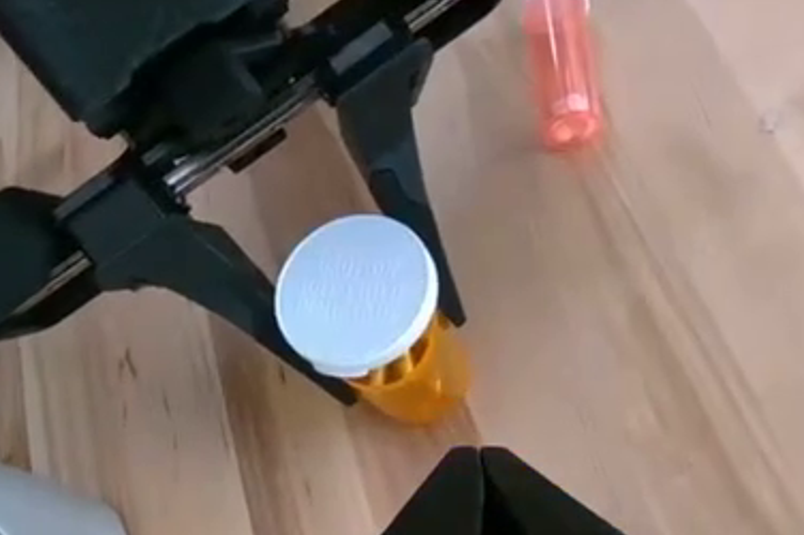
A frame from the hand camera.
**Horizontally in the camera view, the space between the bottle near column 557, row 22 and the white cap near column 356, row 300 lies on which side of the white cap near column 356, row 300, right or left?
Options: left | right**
right

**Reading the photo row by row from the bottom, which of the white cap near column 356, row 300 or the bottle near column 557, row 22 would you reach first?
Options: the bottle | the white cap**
the white cap

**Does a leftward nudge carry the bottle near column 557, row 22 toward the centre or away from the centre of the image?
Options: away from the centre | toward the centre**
toward the centre

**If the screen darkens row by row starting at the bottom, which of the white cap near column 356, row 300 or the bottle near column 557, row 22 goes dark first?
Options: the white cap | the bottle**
the white cap

